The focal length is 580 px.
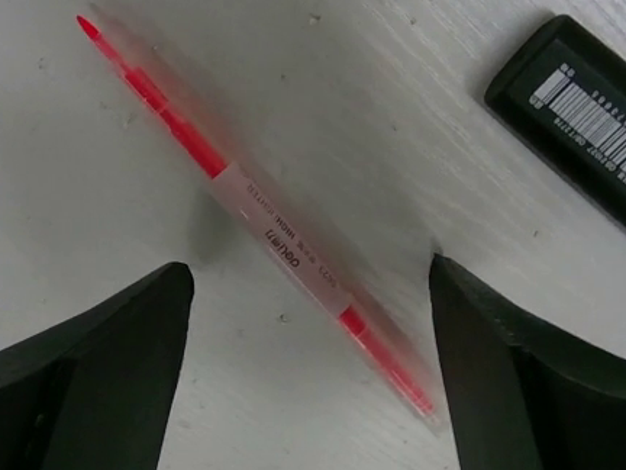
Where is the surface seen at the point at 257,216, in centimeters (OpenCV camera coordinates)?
(-1.4, -0.5, 14.3)

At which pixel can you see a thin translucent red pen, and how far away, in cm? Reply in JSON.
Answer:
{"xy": [254, 212], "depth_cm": 14.2}

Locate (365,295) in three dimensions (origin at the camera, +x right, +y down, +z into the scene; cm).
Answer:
(1.4, 1.6, 15.5)

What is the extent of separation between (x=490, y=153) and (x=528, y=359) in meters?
0.06

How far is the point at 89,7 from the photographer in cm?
12.4

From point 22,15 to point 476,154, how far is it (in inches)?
4.24

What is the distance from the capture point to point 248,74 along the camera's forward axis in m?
0.13

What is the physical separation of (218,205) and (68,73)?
0.153ft

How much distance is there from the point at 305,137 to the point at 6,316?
0.11m

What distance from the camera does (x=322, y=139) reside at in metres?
0.13

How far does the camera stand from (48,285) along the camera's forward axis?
16.5 centimetres

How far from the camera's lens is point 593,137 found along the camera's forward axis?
0.11 meters

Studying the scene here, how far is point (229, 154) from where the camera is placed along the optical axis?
0.14 m

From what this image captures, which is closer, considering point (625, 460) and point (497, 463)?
point (625, 460)

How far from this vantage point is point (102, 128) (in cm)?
13.9

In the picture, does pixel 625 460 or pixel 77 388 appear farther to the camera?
pixel 77 388

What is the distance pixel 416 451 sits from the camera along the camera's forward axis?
0.602 feet

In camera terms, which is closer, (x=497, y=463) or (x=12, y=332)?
(x=497, y=463)
